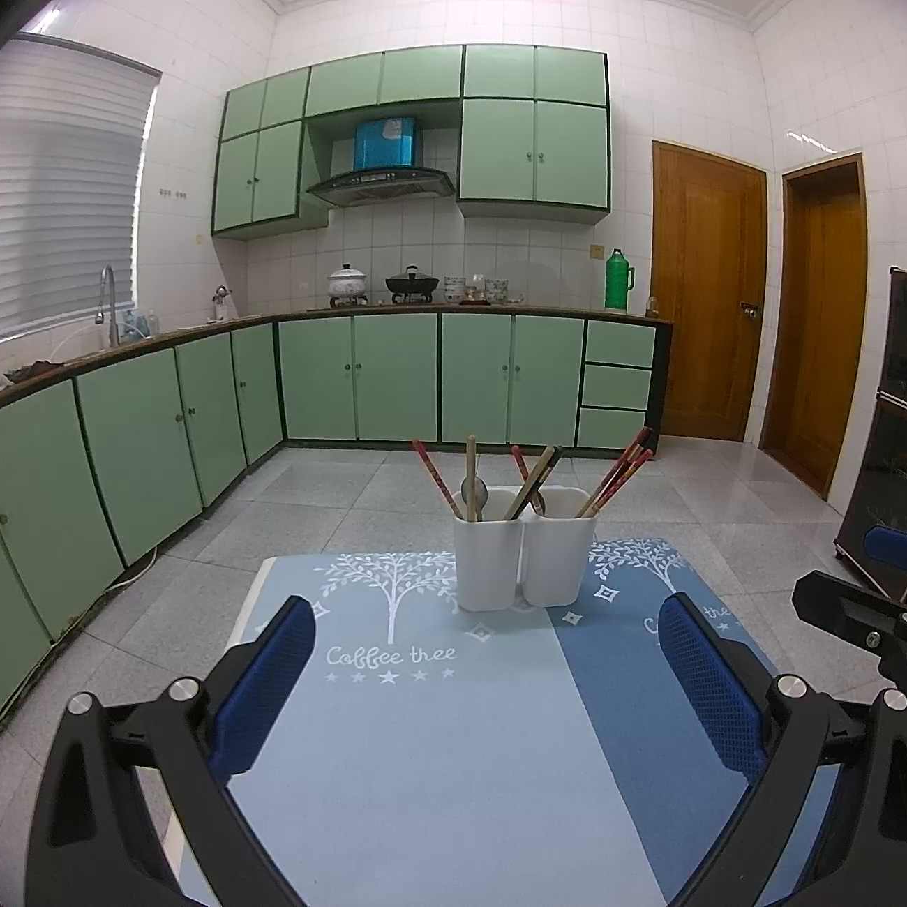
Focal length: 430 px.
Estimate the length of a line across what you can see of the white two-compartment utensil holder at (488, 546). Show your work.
True span ≈ 12.2 cm
Edges: (486, 502), (492, 610)
Span in the image = √((492 - 486)² + (610 - 502)²) = 108 px
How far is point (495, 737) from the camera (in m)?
0.31
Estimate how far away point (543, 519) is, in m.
0.42
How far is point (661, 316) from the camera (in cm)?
246.9
